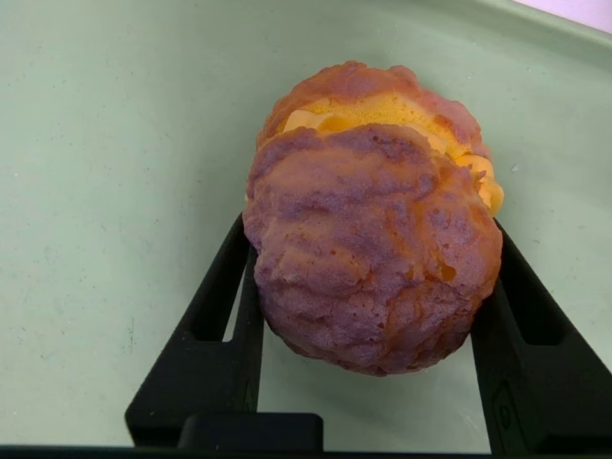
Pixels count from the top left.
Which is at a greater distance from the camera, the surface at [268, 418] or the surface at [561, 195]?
The surface at [561, 195].
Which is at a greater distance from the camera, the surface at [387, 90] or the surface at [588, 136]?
The surface at [588, 136].
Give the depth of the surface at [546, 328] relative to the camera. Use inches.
Approximately 3.3 inches.
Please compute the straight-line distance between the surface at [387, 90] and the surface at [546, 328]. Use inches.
Approximately 2.5 inches.
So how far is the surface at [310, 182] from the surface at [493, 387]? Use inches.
Approximately 2.3 inches.
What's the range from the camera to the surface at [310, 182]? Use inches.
Approximately 3.2 inches.
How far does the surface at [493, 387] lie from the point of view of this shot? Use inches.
Approximately 3.4 inches.
